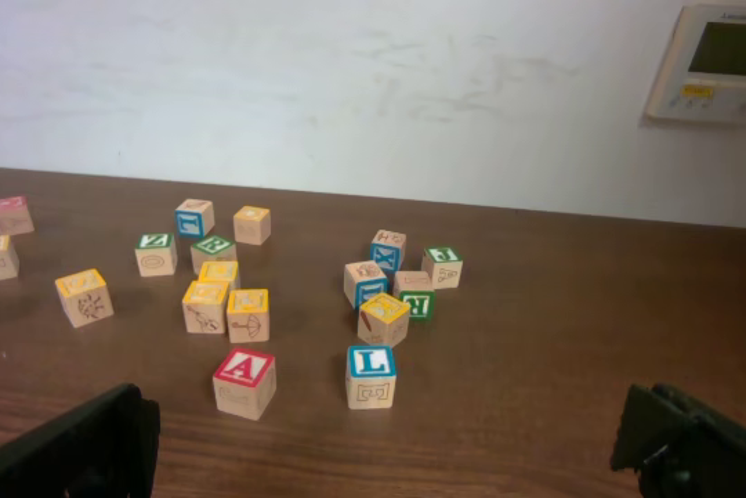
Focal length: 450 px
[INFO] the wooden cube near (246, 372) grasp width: 1.6 inches.
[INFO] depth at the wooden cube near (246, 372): 11.2 inches.
